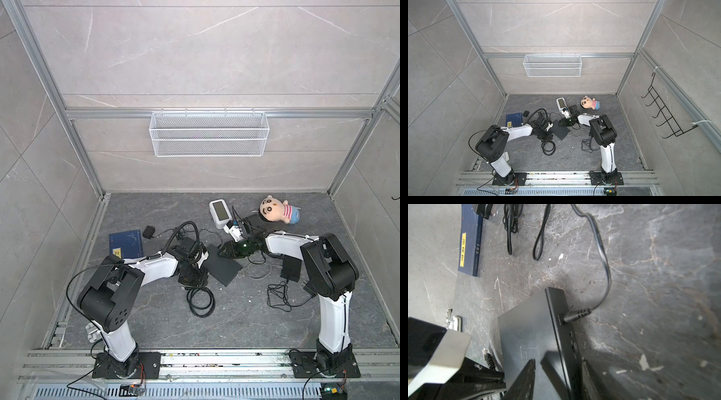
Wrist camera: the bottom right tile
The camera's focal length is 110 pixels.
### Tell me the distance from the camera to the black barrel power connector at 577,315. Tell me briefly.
Close to 0.090 m.

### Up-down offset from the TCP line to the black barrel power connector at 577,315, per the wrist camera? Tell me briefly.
Go 0.038 m up.

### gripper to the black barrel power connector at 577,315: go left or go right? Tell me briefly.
That's right.

